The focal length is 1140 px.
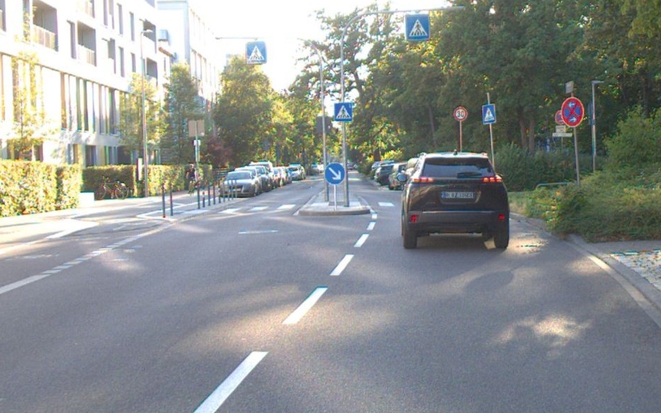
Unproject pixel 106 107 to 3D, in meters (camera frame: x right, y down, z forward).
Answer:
(-14.55, -6.17, 75.26)

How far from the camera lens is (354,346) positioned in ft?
30.1

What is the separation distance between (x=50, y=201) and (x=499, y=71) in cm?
1981

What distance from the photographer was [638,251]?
16.9 meters

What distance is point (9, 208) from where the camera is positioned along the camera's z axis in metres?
38.5

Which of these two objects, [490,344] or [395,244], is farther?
[395,244]

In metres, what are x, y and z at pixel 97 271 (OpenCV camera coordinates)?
(-3.42, 0.90, 17.11)

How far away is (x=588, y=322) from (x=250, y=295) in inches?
158

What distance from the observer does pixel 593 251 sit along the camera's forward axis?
693 inches

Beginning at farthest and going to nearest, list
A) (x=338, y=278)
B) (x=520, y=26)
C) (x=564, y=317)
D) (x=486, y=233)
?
(x=520, y=26) > (x=486, y=233) > (x=338, y=278) > (x=564, y=317)

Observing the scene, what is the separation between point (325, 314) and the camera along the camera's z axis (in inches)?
436

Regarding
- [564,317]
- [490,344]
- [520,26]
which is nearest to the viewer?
[490,344]

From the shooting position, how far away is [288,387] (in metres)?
7.61

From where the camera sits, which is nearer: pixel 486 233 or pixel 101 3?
pixel 486 233

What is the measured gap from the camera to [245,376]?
796 cm

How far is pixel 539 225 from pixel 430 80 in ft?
141

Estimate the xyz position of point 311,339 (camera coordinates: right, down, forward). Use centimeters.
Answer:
(-15, 105, 957)

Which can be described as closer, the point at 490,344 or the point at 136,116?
the point at 490,344

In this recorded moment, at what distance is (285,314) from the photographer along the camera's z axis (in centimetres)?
1101

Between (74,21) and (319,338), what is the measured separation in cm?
5965

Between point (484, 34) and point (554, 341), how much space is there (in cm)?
4311

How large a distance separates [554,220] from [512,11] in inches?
1263

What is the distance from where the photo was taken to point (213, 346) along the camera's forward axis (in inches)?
363
